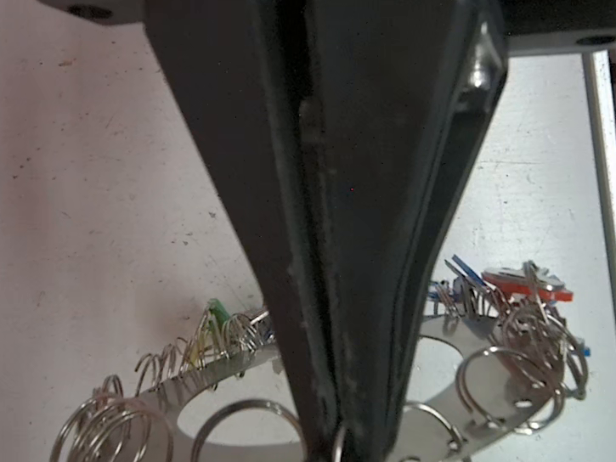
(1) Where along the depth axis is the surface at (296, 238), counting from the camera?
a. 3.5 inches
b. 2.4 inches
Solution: a. 3.5 inches
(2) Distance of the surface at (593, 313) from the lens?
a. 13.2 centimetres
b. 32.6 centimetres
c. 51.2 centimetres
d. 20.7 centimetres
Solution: b. 32.6 centimetres
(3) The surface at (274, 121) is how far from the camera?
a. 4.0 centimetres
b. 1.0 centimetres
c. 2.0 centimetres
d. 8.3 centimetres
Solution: d. 8.3 centimetres
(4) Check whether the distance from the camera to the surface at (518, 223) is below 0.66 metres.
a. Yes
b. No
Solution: a. Yes
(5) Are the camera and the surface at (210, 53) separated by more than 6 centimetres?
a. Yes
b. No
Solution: a. Yes
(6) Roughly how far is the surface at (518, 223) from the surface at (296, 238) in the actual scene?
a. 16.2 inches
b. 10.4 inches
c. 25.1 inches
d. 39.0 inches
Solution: b. 10.4 inches
